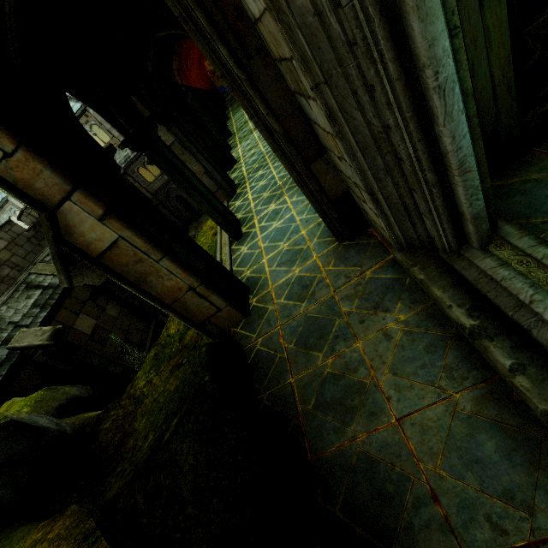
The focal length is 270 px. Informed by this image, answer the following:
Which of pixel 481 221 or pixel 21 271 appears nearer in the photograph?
pixel 481 221

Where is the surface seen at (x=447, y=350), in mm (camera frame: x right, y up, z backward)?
(1746, -772, -2760)

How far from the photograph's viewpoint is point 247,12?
270 cm

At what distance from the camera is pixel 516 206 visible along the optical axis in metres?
2.70

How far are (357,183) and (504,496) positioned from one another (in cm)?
298

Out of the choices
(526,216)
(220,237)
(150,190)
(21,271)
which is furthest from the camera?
(150,190)

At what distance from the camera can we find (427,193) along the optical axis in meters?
2.37

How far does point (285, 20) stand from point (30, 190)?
10.9 feet

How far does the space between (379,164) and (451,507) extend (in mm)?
2907

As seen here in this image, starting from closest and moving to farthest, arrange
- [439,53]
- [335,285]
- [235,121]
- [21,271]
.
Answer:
1. [439,53]
2. [335,285]
3. [21,271]
4. [235,121]

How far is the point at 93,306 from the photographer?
13.0 metres

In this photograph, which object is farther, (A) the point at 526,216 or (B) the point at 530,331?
(A) the point at 526,216

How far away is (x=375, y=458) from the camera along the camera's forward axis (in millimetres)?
2594

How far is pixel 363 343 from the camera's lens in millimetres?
3355

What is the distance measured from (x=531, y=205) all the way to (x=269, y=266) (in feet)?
13.1

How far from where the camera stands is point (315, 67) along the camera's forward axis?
209 centimetres

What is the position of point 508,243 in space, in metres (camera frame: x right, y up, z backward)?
(2.10, 0.27, -2.46)

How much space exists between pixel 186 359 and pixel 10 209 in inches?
1498

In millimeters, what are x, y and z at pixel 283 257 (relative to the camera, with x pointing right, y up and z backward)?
(198, 337, -5523)

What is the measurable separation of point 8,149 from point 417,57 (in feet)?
12.9

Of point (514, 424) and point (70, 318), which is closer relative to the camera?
point (514, 424)

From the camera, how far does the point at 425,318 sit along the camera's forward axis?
308 cm

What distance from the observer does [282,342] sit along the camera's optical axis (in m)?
4.17
